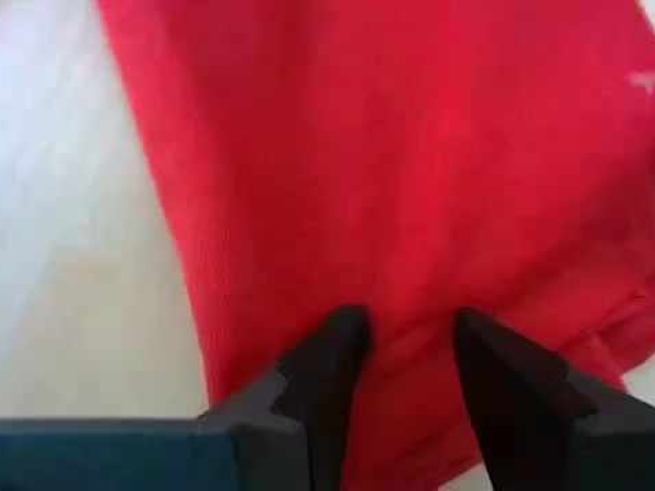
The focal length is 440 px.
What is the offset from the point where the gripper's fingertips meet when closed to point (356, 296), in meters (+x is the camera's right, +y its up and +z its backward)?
(-0.012, 0.008, 0.003)

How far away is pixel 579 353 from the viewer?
108mm

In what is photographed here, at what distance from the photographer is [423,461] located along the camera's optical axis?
0.340ft

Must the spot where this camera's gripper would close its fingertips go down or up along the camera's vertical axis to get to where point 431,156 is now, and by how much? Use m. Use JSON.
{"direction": "up", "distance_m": 0.043}

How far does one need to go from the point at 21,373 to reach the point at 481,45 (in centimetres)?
13.6

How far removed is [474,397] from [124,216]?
0.283 feet

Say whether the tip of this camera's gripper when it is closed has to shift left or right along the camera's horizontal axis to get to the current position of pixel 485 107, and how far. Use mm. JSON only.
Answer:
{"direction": "right", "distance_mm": 23}

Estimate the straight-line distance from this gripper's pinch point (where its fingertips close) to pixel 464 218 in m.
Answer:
0.031

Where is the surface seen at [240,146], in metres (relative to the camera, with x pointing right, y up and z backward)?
(-0.020, 0.023, -0.105)

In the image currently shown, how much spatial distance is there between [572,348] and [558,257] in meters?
0.024

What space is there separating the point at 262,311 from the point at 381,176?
0.043m

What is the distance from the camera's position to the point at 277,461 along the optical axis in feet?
0.146

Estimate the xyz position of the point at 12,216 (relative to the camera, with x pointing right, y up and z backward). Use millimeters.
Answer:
(-67, 6, -100)

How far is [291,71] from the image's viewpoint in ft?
0.358

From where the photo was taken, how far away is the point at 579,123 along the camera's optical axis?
118mm

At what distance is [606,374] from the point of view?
10.7cm

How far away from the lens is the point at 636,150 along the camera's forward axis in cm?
11.8

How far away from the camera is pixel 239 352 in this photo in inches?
3.92

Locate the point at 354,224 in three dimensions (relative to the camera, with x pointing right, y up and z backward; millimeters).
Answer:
(7, 5, -106)

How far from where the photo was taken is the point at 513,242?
0.109m

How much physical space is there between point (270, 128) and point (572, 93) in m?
0.086

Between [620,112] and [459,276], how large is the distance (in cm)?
7.1
